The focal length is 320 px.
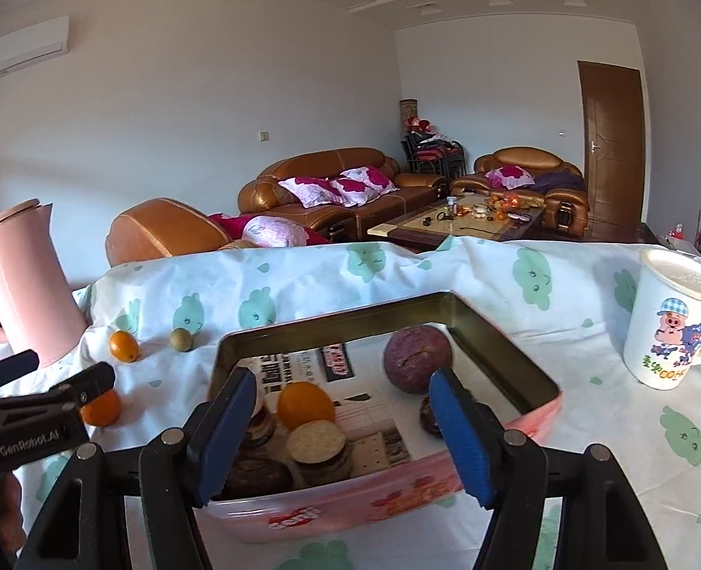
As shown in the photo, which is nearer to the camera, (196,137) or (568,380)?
(568,380)

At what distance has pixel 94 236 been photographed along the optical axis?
5.641 feet

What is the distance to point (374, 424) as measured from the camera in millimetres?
200

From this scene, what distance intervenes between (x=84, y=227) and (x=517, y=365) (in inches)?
98.71

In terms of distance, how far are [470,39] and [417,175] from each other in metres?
2.267

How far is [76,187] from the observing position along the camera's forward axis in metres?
1.525

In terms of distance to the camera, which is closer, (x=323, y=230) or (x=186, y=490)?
(x=186, y=490)

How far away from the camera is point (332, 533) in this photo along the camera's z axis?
130 millimetres

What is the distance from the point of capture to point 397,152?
13.822ft

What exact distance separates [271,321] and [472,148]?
14.341ft

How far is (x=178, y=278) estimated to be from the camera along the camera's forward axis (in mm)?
350

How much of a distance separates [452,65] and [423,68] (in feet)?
1.443

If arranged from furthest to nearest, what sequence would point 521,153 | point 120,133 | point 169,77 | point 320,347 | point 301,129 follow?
point 521,153, point 301,129, point 169,77, point 120,133, point 320,347

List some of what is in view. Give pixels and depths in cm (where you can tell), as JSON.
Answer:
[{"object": "box", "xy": [390, 498], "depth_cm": 12.7}, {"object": "white lidded cartoon mug", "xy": [674, 322]}, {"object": "orange", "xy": [305, 404], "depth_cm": 18.5}]

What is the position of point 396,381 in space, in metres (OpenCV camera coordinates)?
(0.031, 0.065, 0.206)

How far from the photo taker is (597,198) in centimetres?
306.9

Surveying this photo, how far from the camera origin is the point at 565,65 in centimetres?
257.4

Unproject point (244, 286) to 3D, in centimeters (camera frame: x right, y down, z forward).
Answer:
(-11.3, 0.1, 32.7)
